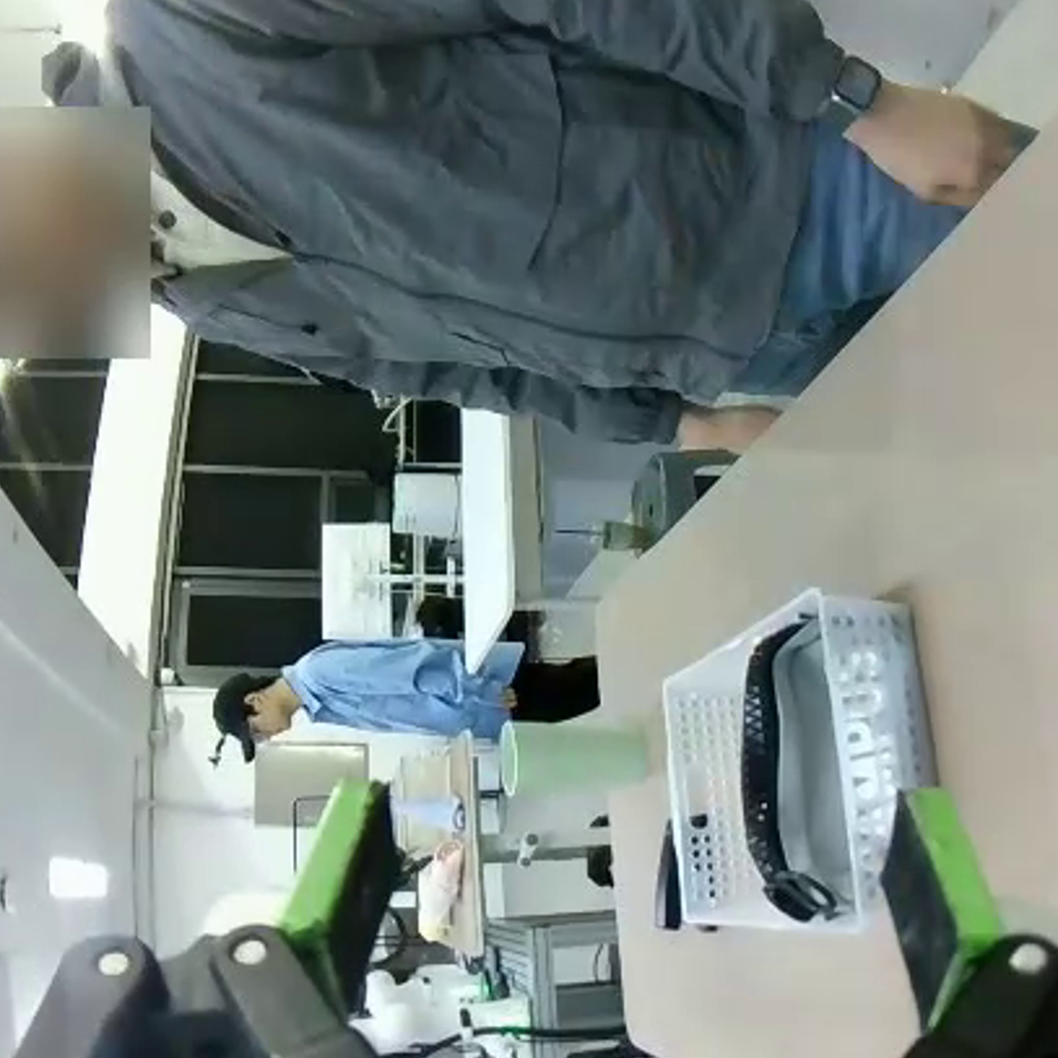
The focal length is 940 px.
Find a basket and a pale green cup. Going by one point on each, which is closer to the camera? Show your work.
Basket: pixel (861, 755), depth ~ 53.0 cm
Pale green cup: pixel (567, 757), depth ~ 103.8 cm
Compare the depths: 53.0 < 103.8
Answer: basket
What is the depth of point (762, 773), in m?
0.561
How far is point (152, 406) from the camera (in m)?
5.136
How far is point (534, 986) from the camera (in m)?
2.132
